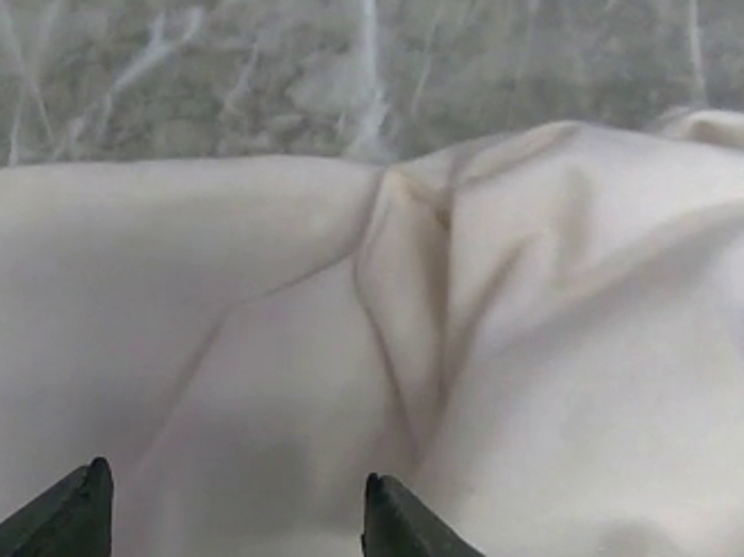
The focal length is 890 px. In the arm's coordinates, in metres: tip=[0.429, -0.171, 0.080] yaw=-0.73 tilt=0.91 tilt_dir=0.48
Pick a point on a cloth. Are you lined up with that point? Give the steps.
Cloth: pixel (642, 355)
Going straight down, the gripper lands at: (143, 451)
Offset right in the picture ≈ 0.079 m
Offset up in the picture ≈ 0.023 m
Picture right, in the arm's axes = (cos(yaw), sin(yaw)) = (cos(-0.73), sin(-0.73)) = (0.745, -0.667)
Picture up, in the arm's axes = (-sin(yaw), cos(yaw)) = (0.667, 0.745)
Move = offset right · picture right + offset up · picture up = 0.079 · (0.745, -0.667) + 0.023 · (0.667, 0.745) = (0.074, -0.036) m
Target = tip + move = (0.429, -0.171) + (0.074, -0.036) = (0.503, -0.207) m
Distance to move = √(0.074² + (-0.036)²) = 0.082 m
Lined up (within 0.02 m)? 0.082 ≥ 0.02, so no
